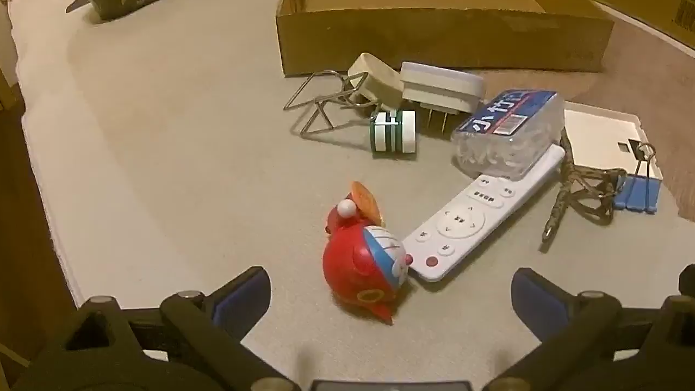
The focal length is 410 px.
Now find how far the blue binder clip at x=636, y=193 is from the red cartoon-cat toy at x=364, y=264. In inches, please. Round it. distance from the red cartoon-cat toy at x=364, y=264 to the blue binder clip at x=636, y=193 is roughly 9 in
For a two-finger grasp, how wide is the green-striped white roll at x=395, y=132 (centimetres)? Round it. In reality, the green-striped white roll at x=395, y=132 is 3 cm wide.
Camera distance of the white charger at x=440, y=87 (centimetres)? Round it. The z-distance from the camera to the white charger at x=440, y=87 is 29 cm.
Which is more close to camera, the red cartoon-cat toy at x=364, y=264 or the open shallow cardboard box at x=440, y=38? For the red cartoon-cat toy at x=364, y=264 versus the open shallow cardboard box at x=440, y=38, closer to the camera is the red cartoon-cat toy.
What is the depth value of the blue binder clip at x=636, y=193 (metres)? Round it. The blue binder clip at x=636, y=193 has a depth from the camera of 0.27 m.
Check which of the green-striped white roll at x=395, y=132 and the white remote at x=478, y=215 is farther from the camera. Between the green-striped white roll at x=395, y=132 and the white remote at x=478, y=215, the object deeper in the scene is the green-striped white roll.
